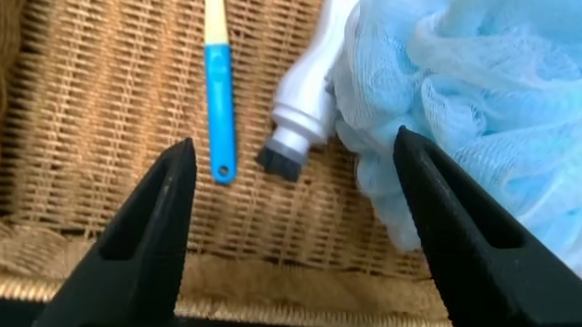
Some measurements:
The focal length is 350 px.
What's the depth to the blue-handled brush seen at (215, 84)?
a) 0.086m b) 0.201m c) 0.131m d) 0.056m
b)
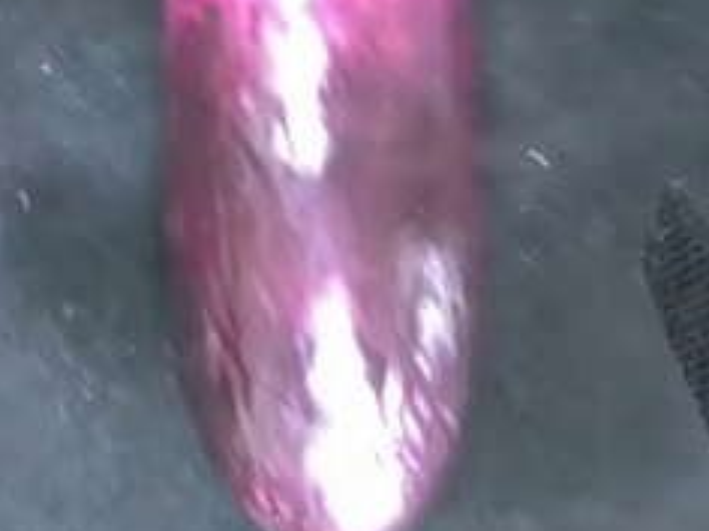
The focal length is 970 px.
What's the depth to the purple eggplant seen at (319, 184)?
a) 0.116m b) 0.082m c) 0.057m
a)
